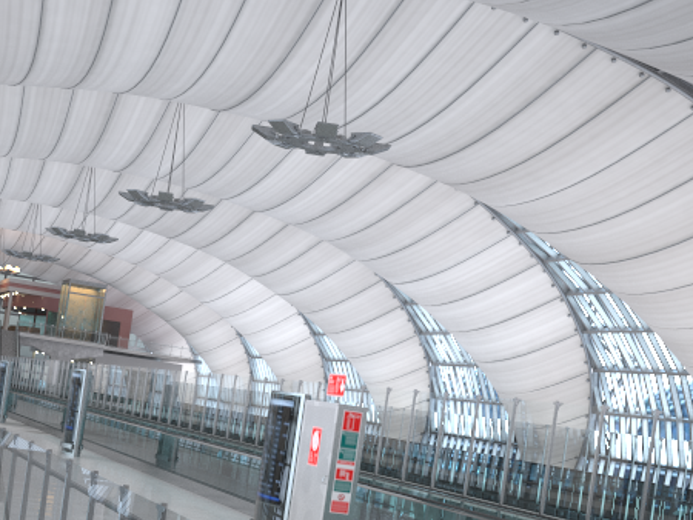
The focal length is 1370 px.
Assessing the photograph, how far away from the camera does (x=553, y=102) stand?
45.5 meters

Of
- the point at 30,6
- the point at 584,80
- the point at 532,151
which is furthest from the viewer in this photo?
the point at 532,151

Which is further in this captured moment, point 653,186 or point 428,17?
point 653,186

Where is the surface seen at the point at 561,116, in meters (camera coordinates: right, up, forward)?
(6.94, 4.63, 46.06)

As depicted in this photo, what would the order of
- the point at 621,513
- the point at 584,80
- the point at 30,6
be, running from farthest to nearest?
1. the point at 584,80
2. the point at 30,6
3. the point at 621,513

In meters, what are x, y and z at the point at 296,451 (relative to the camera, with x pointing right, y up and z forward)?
(-0.58, -2.25, 15.96)

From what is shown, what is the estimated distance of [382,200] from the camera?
64.4 metres

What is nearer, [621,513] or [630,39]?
[621,513]

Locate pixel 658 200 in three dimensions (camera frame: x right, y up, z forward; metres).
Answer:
(10.68, 1.97, 48.71)

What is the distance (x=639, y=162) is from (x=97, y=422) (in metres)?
23.0

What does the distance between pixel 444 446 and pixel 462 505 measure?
4.85 ft

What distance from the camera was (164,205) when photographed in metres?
56.7

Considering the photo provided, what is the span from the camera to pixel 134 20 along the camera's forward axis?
41.8 meters

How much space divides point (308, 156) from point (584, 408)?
47424 mm

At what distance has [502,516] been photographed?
16009mm

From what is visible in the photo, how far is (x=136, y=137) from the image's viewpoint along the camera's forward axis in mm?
61198

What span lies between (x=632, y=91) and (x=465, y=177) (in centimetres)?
816

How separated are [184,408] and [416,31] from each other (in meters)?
16.9

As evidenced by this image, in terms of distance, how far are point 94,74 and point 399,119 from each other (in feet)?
34.0

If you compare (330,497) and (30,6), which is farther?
(30,6)

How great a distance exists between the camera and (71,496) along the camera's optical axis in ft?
32.0

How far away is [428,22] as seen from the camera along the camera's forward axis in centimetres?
4265

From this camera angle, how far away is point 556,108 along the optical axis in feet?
150
